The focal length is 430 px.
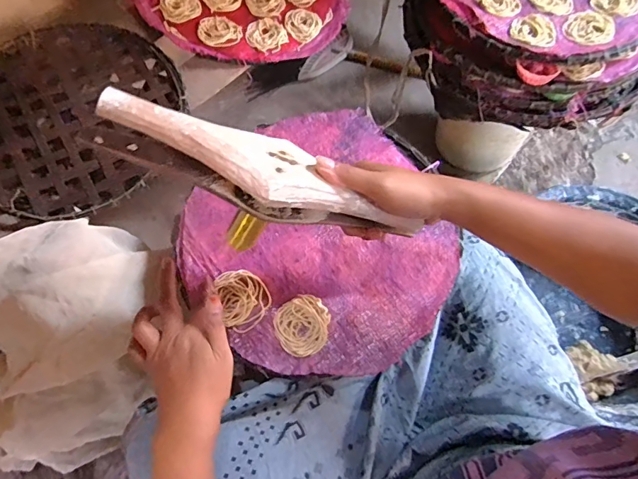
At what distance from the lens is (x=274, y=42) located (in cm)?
75.9

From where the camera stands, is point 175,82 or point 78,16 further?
point 78,16

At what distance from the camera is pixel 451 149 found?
0.974 metres

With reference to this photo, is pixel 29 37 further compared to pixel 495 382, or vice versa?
pixel 29 37

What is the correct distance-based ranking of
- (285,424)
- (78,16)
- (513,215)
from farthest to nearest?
1. (78,16)
2. (285,424)
3. (513,215)

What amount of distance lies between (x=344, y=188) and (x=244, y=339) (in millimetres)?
213

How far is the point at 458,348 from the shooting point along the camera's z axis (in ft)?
1.789

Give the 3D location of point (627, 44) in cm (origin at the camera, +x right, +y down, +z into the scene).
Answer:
(46.7, -29.5, 65.2)

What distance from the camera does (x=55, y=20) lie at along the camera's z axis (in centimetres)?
90.7

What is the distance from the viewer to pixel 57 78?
0.694 m

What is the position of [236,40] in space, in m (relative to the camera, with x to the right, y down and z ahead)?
(-0.143, -0.348, 0.753)

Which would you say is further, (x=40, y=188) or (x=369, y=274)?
(x=40, y=188)

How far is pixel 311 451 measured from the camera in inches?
19.22

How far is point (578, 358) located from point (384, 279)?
0.533m

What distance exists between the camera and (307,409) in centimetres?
50.6

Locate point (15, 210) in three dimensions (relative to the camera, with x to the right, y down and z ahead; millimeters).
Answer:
(-421, -41, 596)

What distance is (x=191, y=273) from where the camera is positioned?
1.702 ft

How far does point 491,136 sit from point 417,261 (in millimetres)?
531

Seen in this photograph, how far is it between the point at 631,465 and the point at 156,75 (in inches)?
29.90

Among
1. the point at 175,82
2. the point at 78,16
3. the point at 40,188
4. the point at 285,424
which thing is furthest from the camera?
the point at 78,16

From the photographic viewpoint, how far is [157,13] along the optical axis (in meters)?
0.750

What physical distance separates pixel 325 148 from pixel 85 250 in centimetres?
33.7

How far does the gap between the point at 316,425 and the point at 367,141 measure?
1.228 feet
